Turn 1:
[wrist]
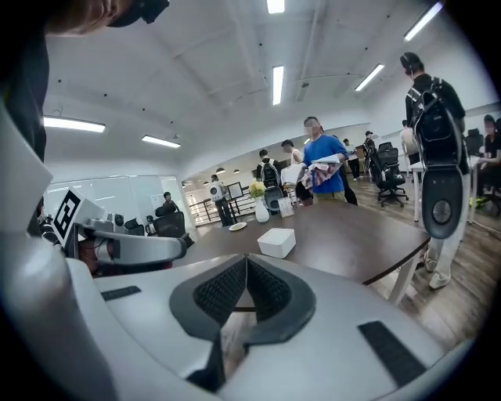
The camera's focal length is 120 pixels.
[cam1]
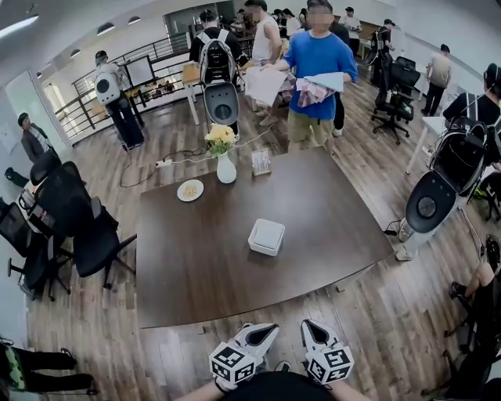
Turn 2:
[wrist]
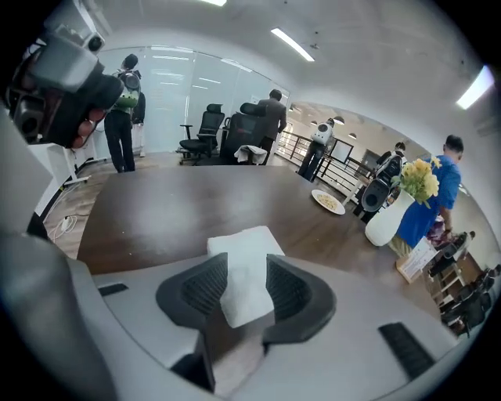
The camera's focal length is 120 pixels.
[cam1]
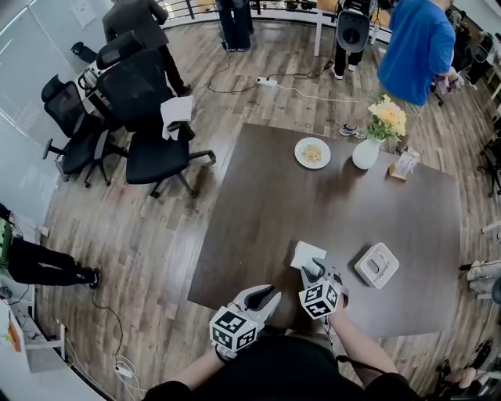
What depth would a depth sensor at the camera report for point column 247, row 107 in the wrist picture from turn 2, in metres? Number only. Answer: 1.2
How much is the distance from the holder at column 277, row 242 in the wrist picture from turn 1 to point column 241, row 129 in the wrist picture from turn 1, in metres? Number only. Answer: 4.0
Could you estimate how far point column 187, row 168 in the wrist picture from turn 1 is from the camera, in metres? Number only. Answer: 4.3
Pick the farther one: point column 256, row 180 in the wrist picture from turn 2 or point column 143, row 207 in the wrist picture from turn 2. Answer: point column 256, row 180 in the wrist picture from turn 2
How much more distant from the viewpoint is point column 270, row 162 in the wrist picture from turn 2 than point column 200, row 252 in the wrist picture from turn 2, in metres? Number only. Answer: 3.2
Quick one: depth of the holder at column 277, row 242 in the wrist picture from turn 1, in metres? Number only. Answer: 0.4
